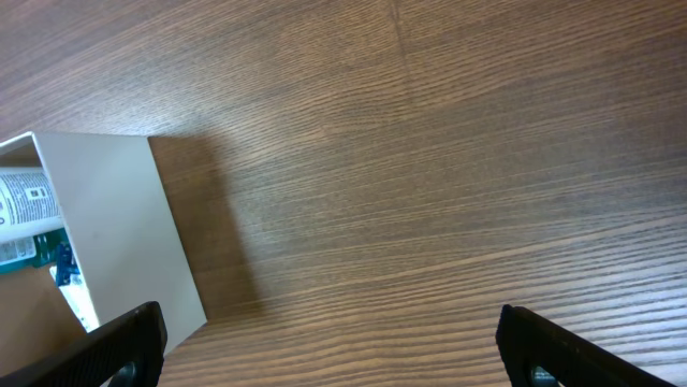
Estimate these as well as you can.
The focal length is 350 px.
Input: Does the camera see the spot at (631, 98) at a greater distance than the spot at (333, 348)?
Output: no
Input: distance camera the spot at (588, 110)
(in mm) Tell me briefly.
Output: About 244 mm from the camera.
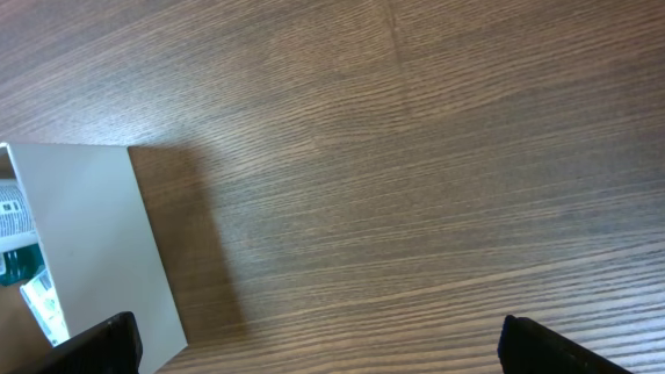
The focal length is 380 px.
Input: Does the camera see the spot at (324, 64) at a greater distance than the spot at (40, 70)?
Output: no
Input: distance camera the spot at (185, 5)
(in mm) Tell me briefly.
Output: About 309 mm from the camera.
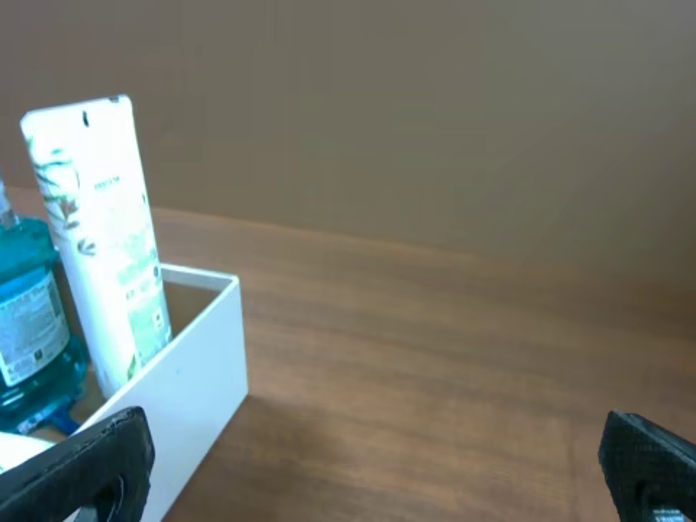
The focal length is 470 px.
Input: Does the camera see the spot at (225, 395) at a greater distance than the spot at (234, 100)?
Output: no
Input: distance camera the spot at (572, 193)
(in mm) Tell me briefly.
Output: About 545 mm from the camera.
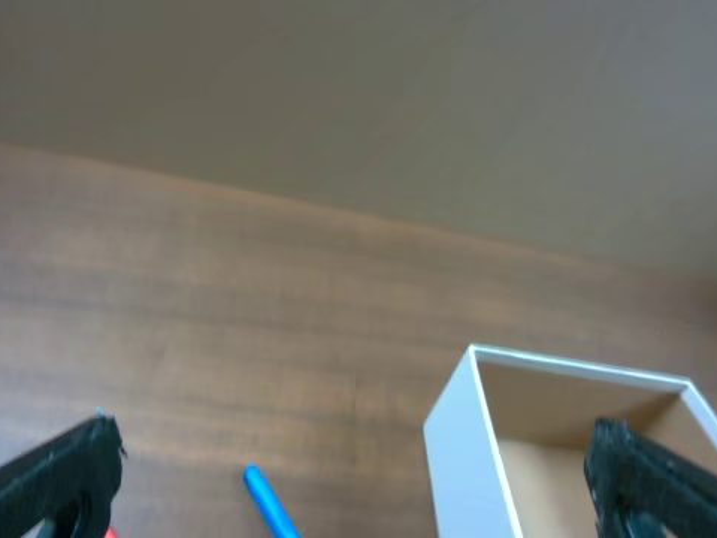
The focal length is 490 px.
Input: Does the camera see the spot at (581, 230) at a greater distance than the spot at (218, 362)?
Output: yes
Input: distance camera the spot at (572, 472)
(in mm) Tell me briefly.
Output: About 403 mm from the camera.
